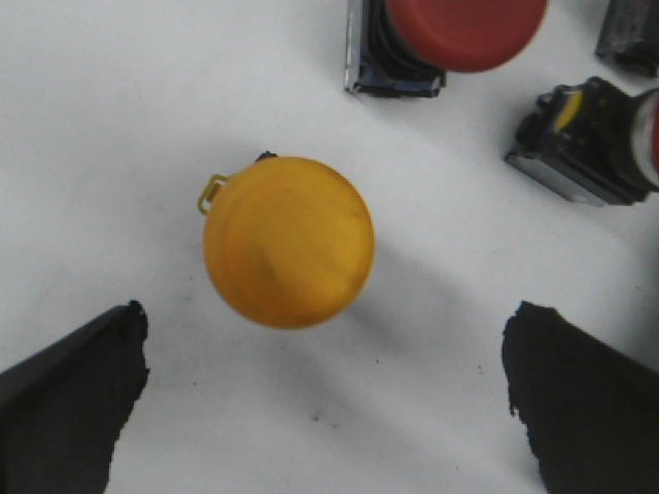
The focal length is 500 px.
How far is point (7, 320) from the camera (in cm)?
17.5
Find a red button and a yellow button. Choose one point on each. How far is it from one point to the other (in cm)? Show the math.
Red button: pixel (456, 35), depth ~ 11.4 cm
Yellow button: pixel (289, 239), depth ~ 11.1 cm
Difference across the image ~ 5.9 cm
Depth difference = 11.4 - 11.1 = 0.3 cm
Distance = sqrt(difference across the image**2 + depth difference**2) = sqrt(5.9**2 + 0.3**2) = 5.9 cm
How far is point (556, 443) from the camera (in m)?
0.10
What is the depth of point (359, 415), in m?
0.20
